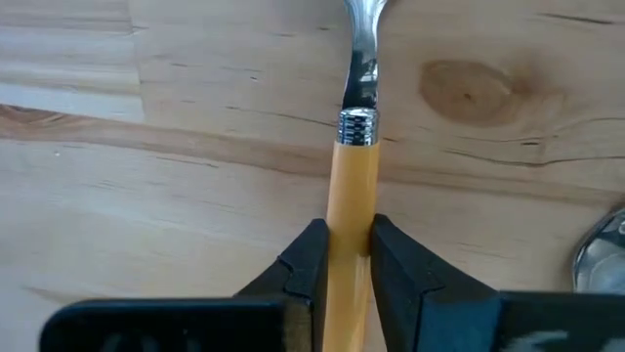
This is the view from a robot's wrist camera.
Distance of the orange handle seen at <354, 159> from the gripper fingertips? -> 0.029 meters
